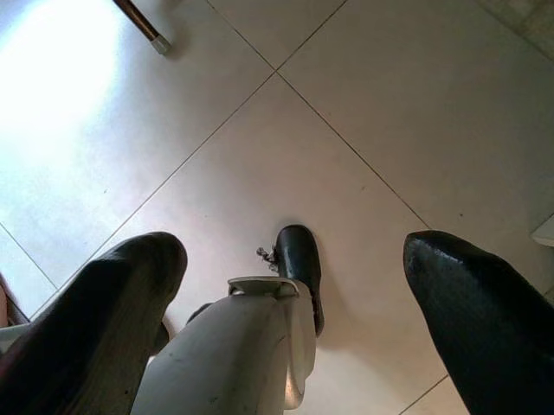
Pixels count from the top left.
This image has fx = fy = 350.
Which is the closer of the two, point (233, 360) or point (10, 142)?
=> Point (233, 360).
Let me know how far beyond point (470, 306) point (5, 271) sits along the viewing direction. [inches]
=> 25.1 in.
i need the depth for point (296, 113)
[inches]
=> 23.8 in.
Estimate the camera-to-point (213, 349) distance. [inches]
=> 6.5 in.
